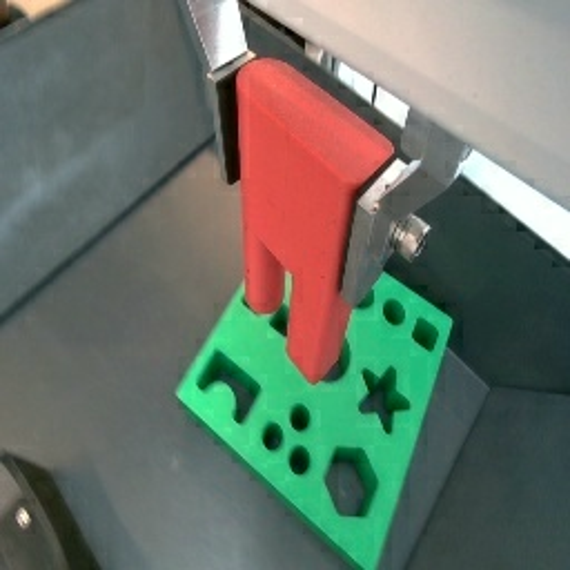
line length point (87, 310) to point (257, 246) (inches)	14.8
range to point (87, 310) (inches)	17.9
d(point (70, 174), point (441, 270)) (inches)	19.6
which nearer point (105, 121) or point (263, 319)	point (263, 319)
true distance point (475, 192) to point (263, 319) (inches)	9.8
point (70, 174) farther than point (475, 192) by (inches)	4.4
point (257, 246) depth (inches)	6.6
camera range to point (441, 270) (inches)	16.5
